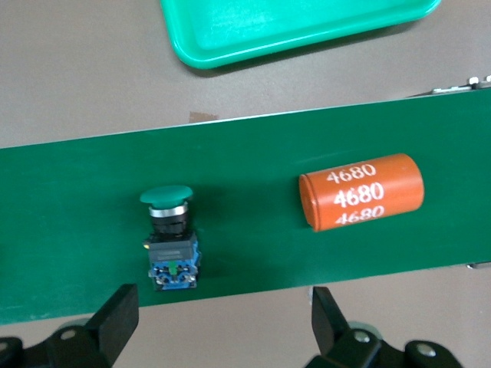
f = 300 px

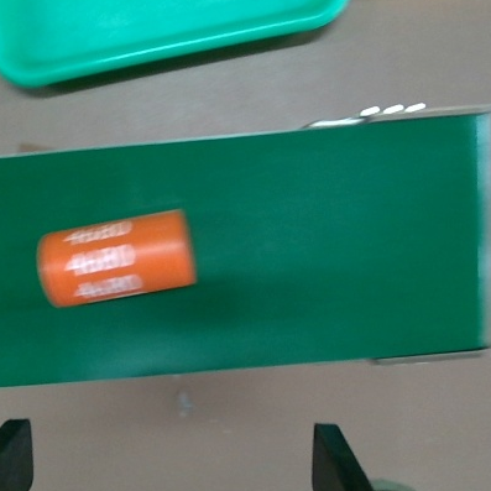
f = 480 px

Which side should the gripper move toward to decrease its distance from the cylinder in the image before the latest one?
right
